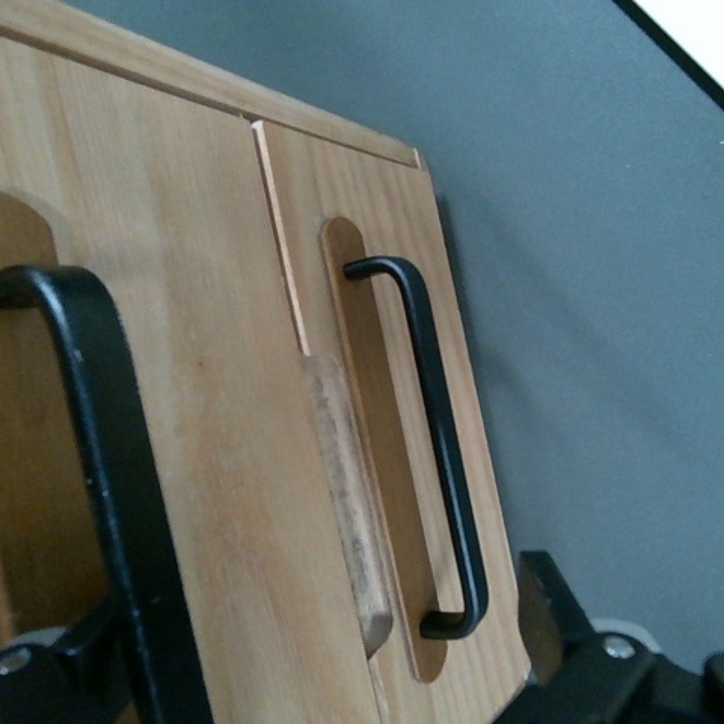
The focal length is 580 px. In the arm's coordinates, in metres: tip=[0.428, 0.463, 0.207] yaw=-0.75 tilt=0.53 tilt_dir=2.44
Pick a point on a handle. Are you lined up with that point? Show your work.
Handle: at (442, 625)
Spot straight below the gripper: (341, 562)
Gap right in the image ~ -0.012 m (measured in the arm's xy plane; from this camera angle, the point appears right of the landing spot)
Gap up in the image ~ -0.075 m
Image right, in the arm's axes = (cos(yaw), sin(yaw)) = (cos(-0.75), sin(-0.75)) = (0.732, -0.682)
Image up, in the arm's axes = (-sin(yaw), cos(yaw)) = (0.682, 0.732)
Move = gap right * image right + gap up * image up = -0.012 * (0.732, -0.682) + (-0.075) * (0.682, 0.732) = (-0.060, -0.047) m
New position = tip + move = (0.428, 0.463) + (-0.060, -0.047) = (0.368, 0.416) m
Distance to move = sqrt((-0.060)**2 + (-0.047)**2) = 0.076 m
Lined up (within 0.02 m)? 0.076 >= 0.02, so no
